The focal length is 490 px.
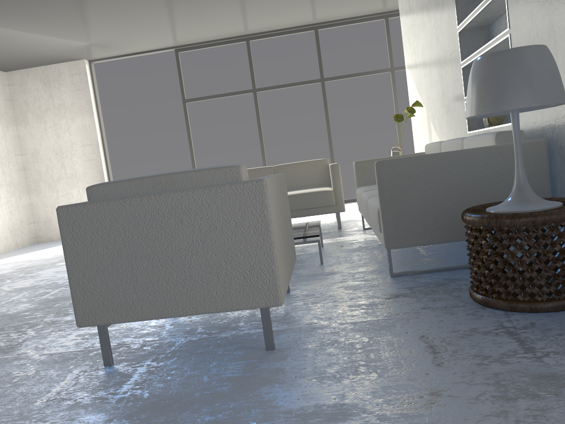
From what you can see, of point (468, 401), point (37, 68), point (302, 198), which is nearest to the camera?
point (468, 401)

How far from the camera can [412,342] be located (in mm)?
1601

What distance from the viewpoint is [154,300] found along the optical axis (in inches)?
67.0

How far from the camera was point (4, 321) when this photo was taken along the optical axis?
8.75 ft

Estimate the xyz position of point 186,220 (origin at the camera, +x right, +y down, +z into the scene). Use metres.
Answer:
(-0.33, 0.03, 1.66)

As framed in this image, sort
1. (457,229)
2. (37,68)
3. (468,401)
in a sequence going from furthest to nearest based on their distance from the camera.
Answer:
(37,68)
(457,229)
(468,401)

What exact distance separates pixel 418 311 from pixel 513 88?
2.90 ft

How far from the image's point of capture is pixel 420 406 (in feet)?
3.93

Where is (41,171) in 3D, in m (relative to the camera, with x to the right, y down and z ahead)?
(-3.49, -0.58, 7.10)

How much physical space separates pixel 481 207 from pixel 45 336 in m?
2.03

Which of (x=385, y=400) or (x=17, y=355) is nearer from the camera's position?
(x=385, y=400)

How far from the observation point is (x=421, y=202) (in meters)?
2.37

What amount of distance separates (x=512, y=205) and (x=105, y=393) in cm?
156

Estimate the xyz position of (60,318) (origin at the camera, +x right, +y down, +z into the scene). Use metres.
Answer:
(-1.16, 0.56, 2.55)

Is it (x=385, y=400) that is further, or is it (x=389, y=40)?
(x=389, y=40)

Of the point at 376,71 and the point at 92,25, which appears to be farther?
the point at 376,71

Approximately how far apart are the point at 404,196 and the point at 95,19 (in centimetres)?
449

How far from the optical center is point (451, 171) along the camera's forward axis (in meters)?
2.34

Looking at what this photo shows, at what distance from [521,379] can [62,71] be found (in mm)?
7203

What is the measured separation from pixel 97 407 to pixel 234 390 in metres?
0.41

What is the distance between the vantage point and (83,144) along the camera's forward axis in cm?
701

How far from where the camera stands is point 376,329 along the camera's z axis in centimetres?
176

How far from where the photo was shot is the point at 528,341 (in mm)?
1488
